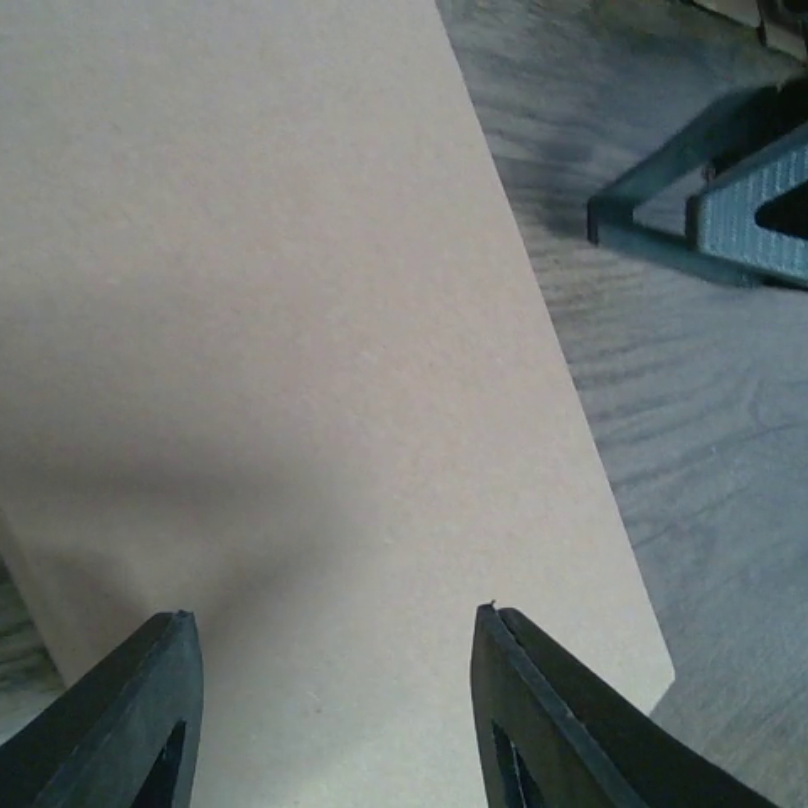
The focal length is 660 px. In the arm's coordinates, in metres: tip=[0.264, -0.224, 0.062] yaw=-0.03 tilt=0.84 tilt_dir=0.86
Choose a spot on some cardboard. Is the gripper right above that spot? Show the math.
Cardboard: at (194, 253)
Spot straight below the gripper: (263, 631)
Gap right in the picture ≈ -0.015 m
Gap up in the picture ≈ 0.065 m
Picture right, in the arm's axes = (cos(yaw), sin(yaw)) = (cos(-0.03), sin(-0.03)) = (1.000, -0.030)
Picture up, in the arm's axes = (-sin(yaw), cos(yaw)) = (0.030, 1.000)
Move = gap right × picture right + gap up × picture up = -0.015 × (1.000, -0.030) + 0.065 × (0.030, 1.000) = (-0.013, 0.065) m
Goal = tip + move = (0.264, -0.224) + (-0.013, 0.065) = (0.251, -0.159) m
Length of the move = √((-0.013)² + 0.065²) = 0.066 m
Lined up (within 0.02 m)? 0.066 ≥ 0.02, so no
